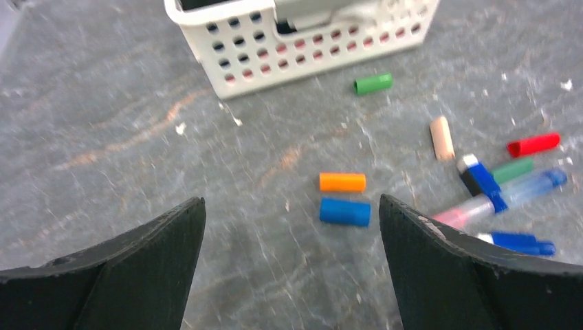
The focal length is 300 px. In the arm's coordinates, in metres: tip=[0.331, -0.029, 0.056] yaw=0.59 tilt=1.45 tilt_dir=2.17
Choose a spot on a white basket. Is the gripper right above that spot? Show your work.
White basket: pixel (241, 65)
Spot straight below the gripper: (300, 235)
Gap right in the image ~ -0.040 m
Gap up in the image ~ 0.120 m
Image right, in the arm's axes = (cos(yaw), sin(yaw)) = (cos(0.59), sin(0.59)) = (0.831, 0.556)
Image up, in the arm's axes = (-sin(yaw), cos(yaw)) = (-0.556, 0.831)
Move = gap right * image right + gap up * image up = -0.040 * (0.831, 0.556) + 0.120 * (-0.556, 0.831) = (-0.100, 0.077) m
New position = tip + move = (0.331, -0.029) + (-0.100, 0.077) = (0.231, 0.048) m
Length of the move = sqrt((-0.100)**2 + 0.077**2) = 0.126 m
Lined up (within 0.02 m)? 0.126 >= 0.02, so no
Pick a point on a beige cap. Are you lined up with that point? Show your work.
Beige cap: pixel (441, 137)
Spot straight below the gripper: (300, 235)
Gap right in the image ~ 0.102 m
Gap up in the image ~ 0.065 m
Image right, in the arm's axes = (cos(yaw), sin(yaw)) = (cos(0.59), sin(0.59)) = (0.831, 0.556)
Image up, in the arm's axes = (-sin(yaw), cos(yaw)) = (-0.556, 0.831)
Move = gap right * image right + gap up * image up = 0.102 * (0.831, 0.556) + 0.065 * (-0.556, 0.831) = (0.049, 0.111) m
New position = tip + move = (0.331, -0.029) + (0.049, 0.111) = (0.380, 0.082) m
Length of the move = sqrt(0.049**2 + 0.111**2) = 0.121 m
Lined up (within 0.02 m)? 0.121 >= 0.02, so no
